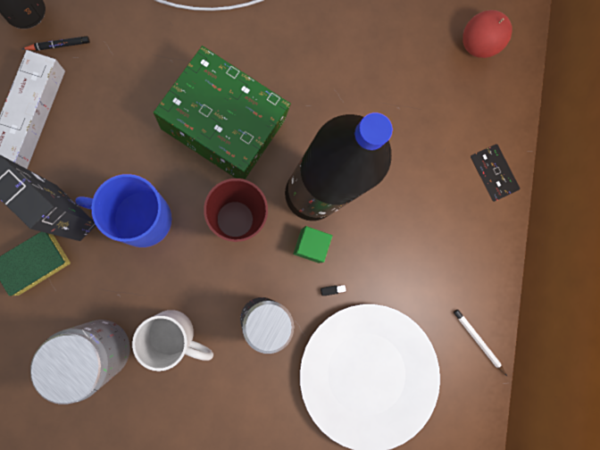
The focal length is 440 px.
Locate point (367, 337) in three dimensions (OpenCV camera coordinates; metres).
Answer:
(0.104, 0.175, 0.693)

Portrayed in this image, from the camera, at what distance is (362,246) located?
0.714 m

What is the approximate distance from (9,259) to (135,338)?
9.31 inches

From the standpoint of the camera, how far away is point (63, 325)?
62.6 cm

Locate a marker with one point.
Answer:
(58, 44)

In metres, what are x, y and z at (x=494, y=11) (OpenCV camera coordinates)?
(0.309, -0.342, 0.733)

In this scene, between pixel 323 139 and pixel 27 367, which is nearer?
pixel 323 139

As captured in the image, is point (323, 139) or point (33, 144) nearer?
point (323, 139)

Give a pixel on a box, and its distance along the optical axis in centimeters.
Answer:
[36, 200], 48.0 centimeters

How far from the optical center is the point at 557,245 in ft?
2.622

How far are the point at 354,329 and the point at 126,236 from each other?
0.380 m

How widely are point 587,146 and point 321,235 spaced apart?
18.98 inches

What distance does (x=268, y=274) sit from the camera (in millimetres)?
684

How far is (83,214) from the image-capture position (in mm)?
617

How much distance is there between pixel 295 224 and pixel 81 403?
0.415 meters

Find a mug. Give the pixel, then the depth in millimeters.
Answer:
(129,211), 657 millimeters

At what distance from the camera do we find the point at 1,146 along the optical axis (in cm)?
60.4

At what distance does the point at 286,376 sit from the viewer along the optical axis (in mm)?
670

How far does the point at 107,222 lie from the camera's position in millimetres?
603

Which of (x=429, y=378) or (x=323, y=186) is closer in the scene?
(x=323, y=186)
